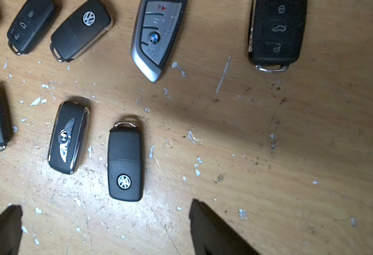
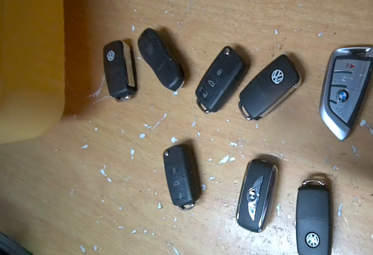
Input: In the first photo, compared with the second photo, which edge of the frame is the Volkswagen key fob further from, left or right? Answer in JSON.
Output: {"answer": "right"}
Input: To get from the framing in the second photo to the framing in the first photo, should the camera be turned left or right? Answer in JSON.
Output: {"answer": "right"}
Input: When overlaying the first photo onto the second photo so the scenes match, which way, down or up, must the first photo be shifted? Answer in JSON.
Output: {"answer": "down"}
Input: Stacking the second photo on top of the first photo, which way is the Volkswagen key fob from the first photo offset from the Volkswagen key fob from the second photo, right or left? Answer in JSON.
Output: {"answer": "left"}
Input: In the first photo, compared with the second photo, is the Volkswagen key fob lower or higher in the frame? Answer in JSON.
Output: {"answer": "higher"}
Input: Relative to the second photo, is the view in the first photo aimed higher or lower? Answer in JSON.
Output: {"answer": "lower"}
